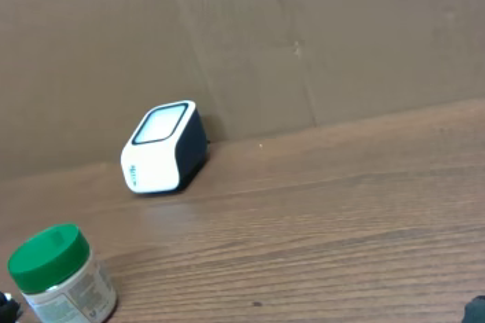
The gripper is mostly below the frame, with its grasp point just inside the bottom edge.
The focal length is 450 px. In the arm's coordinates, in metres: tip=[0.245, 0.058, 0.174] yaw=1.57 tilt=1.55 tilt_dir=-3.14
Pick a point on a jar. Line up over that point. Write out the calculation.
Jar: at (57, 271)
Spot straight below the gripper: below the picture
Error right in the picture ≈ -0.205 m
Error up in the picture ≈ 0.217 m
Picture right, in the arm's axes = (cos(yaw), sin(yaw)) = (cos(1.57), sin(1.57)) = (0.001, 1.000)
Picture up, in the arm's axes = (-sin(yaw), cos(yaw)) = (-1.000, 0.001)
Move = error right * picture right + error up * picture up = -0.205 * (0.001, 1.000) + 0.217 * (-1.000, 0.001) = (-0.217, -0.205) m
New position = tip + move = (0.245, 0.058) + (-0.217, -0.205) = (0.028, -0.147) m
Distance to move = sqrt((-0.217)^2 + (-0.205)^2) = 0.299 m
Lined up before moving (within 0.02 m)? 0.299 >= 0.02, so no
